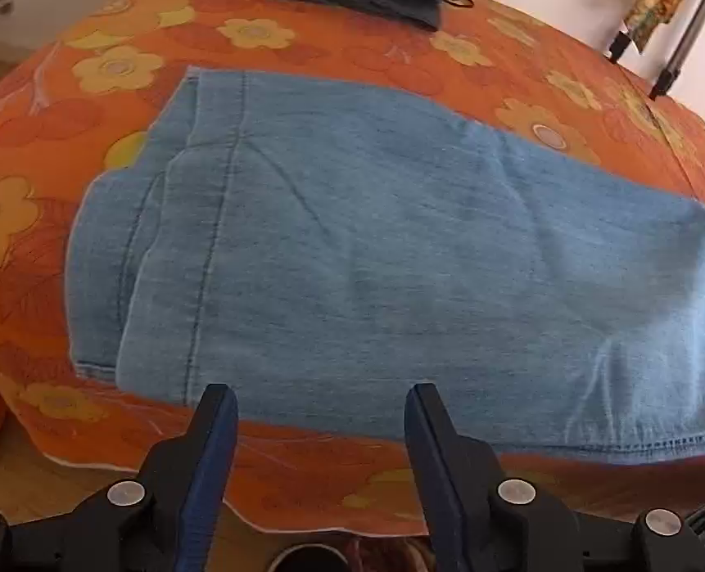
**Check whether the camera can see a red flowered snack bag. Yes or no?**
no

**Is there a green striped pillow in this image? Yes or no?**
no

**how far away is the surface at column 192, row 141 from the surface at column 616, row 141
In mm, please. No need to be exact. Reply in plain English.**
Taking depth into account, the surface at column 616, row 141 and the surface at column 192, row 141 are 413 mm apart.

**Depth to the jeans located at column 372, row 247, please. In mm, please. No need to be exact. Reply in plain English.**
The jeans located at column 372, row 247 sits 232 mm from the camera.

